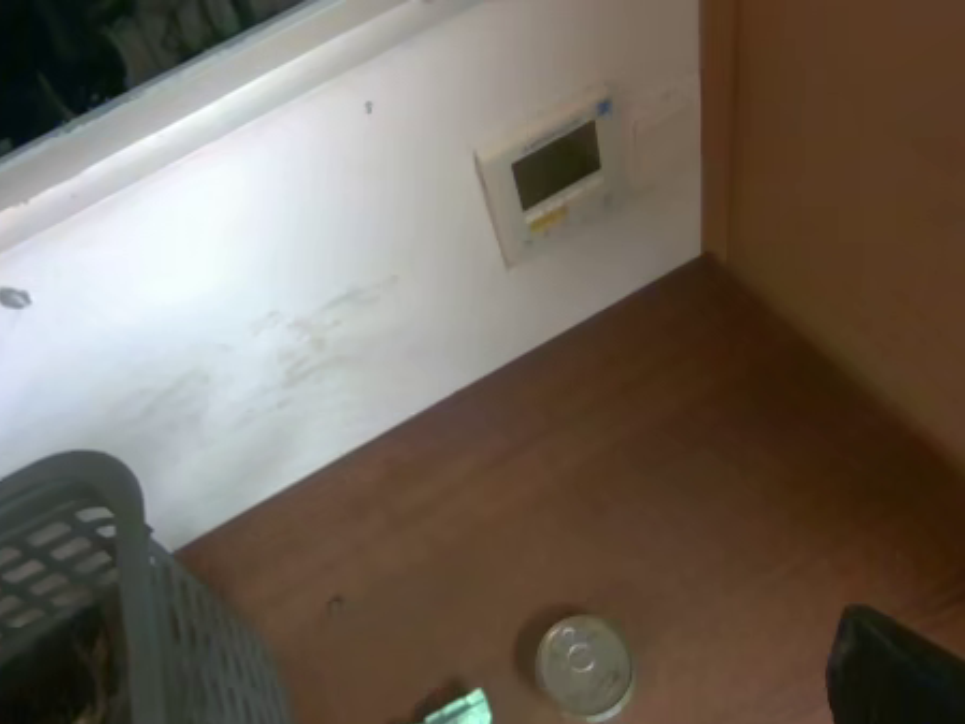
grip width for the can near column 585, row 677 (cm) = 7.6
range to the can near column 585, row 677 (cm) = 53.0
